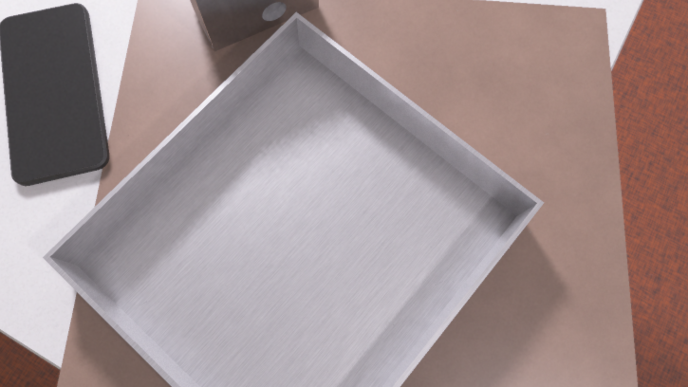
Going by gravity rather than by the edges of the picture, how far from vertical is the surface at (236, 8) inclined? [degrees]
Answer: 0
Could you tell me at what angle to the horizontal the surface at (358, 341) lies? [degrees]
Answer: 0
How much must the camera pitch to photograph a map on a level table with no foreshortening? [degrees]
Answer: 16
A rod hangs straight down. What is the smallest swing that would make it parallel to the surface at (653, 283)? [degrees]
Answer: 90
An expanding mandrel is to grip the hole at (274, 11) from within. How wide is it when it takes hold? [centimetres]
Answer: 2
